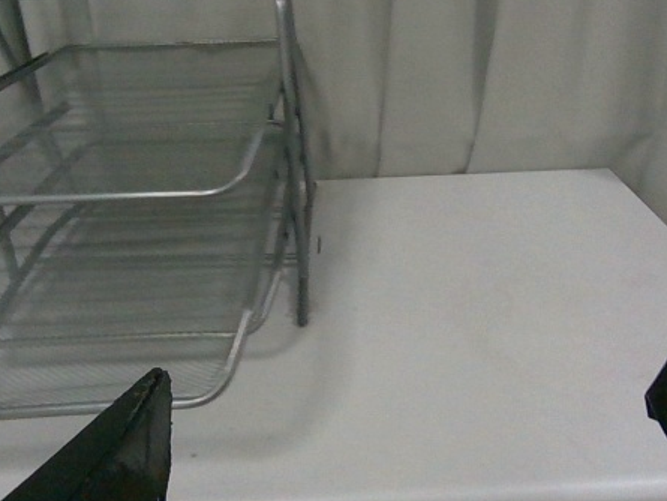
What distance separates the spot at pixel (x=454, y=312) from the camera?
0.537 meters.
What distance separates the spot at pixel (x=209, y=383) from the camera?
0.361 meters.
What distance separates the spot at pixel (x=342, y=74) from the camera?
0.689 meters.
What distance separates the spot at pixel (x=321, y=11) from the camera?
0.648 meters.
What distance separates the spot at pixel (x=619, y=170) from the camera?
0.753 meters.
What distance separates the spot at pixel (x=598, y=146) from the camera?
0.748 meters.
